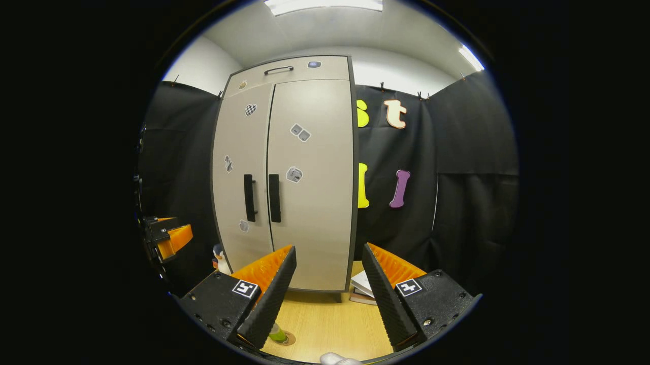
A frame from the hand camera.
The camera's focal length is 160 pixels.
(1) In this picture, how far from the camera is pixel (373, 285)? Roughly is fine.
Solution: 4 inches
(2) From where this photo was taken, how far away is pixel (314, 282)? Roughly is fine.
Solution: 18 inches
(3) From where this photo was taken, how far away is pixel (272, 108)? Roughly is fine.
Solution: 15 inches
(4) what is distance between pixel (314, 282) and pixel (420, 138)
Roughly is fine.
Solution: 49 inches
